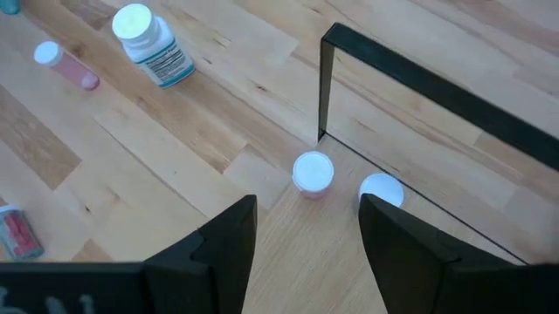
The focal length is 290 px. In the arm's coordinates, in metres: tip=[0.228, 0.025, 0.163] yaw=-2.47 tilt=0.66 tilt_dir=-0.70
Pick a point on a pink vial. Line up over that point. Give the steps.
Pink vial: pixel (51, 57)
Where the gripper would land: (319, 225)
Offset right in the picture ≈ -0.267 m
Offset up in the picture ≈ 0.167 m
Picture right, in the arm's axes = (cos(yaw), sin(yaw)) = (cos(-2.47), sin(-2.47)) = (-0.783, -0.622)
Picture up, in the arm's axes = (-sin(yaw), cos(yaw)) = (0.622, -0.783)
Move = offset right * picture right + offset up * picture up = -0.267 * (-0.783, -0.622) + 0.167 * (0.622, -0.783) = (0.313, 0.035) m
New position = tip + move = (0.228, 0.025) + (0.313, 0.035) = (0.541, 0.060) m
Distance to move = sqrt(0.313^2 + 0.035^2) = 0.315 m
Lined up before moving (within 0.02 m)? 0.315 >= 0.02, so no
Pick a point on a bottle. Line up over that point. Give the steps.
Bottle: pixel (154, 51)
Where the gripper would land: (319, 225)
Offset right in the picture ≈ -0.156 m
Offset up in the picture ≈ 0.166 m
Picture right, in the arm's axes = (cos(yaw), sin(yaw)) = (cos(-2.47), sin(-2.47)) = (-0.783, -0.622)
Picture up, in the arm's axes = (-sin(yaw), cos(yaw)) = (0.622, -0.783)
Move = offset right * picture right + offset up * picture up = -0.156 * (-0.783, -0.622) + 0.166 * (0.622, -0.783) = (0.225, -0.033) m
New position = tip + move = (0.228, 0.025) + (0.225, -0.033) = (0.453, -0.008) m
Distance to move = sqrt(0.225^2 + (-0.033)^2) = 0.227 m
Lined up before moving (within 0.02 m)? 0.227 >= 0.02, so no
